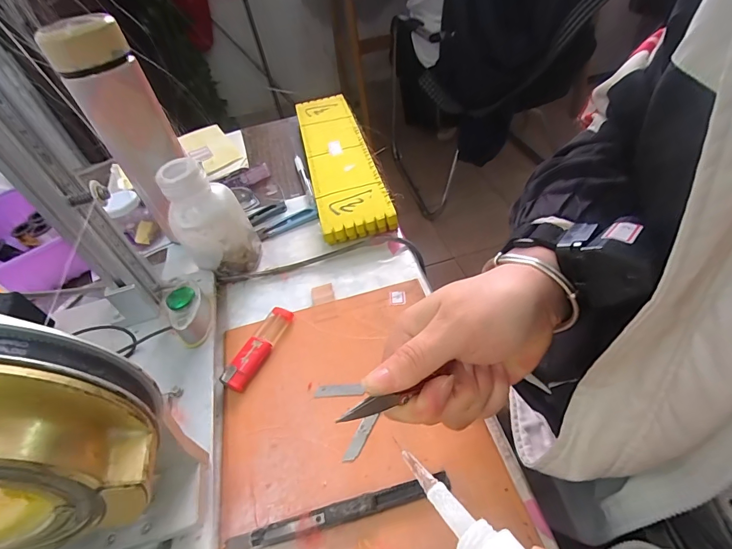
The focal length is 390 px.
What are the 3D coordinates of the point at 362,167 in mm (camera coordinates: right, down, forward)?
(-5, -134, 483)

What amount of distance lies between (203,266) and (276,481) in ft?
0.73

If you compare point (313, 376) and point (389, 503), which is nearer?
point (389, 503)

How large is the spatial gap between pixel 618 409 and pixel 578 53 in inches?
52.33

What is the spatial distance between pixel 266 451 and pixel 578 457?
20.6cm

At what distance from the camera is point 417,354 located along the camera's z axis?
19.4 cm

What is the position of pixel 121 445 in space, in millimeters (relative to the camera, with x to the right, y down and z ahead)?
(-98, 68, 155)

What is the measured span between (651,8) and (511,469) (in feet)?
6.86

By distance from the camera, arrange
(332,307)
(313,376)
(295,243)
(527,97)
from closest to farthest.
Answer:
(313,376), (332,307), (295,243), (527,97)

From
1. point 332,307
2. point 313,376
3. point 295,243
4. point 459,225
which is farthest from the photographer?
point 459,225

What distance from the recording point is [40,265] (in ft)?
1.32

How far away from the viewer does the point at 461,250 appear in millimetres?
1364

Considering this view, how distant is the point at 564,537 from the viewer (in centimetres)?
31.5

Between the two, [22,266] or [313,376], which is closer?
[313,376]

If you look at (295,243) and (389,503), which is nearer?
(389,503)

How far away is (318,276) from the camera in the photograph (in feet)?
1.30

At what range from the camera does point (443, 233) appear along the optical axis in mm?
1539

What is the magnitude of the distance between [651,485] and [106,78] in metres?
0.49

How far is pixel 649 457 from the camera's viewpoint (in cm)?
20.4

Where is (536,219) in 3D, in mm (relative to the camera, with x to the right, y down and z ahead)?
(115, -37, 261)

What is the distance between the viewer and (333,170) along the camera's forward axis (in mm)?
486

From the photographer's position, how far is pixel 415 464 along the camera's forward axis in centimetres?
15.9

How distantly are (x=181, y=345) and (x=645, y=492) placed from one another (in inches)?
13.26
